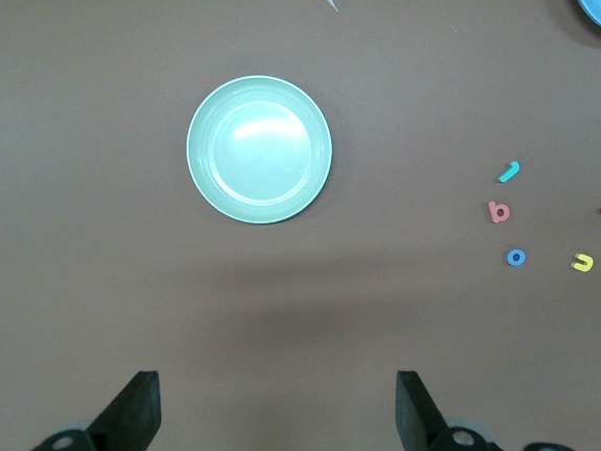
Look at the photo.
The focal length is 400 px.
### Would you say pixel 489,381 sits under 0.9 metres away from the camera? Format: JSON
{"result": true}

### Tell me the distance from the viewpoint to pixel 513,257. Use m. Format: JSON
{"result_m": 0.575}

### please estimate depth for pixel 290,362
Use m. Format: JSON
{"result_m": 0.609}

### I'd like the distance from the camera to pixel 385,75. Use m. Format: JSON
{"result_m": 0.548}

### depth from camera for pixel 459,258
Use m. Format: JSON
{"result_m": 0.581}

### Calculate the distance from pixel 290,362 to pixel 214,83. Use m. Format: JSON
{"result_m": 0.419}

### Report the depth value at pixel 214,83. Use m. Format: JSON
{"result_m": 0.556}

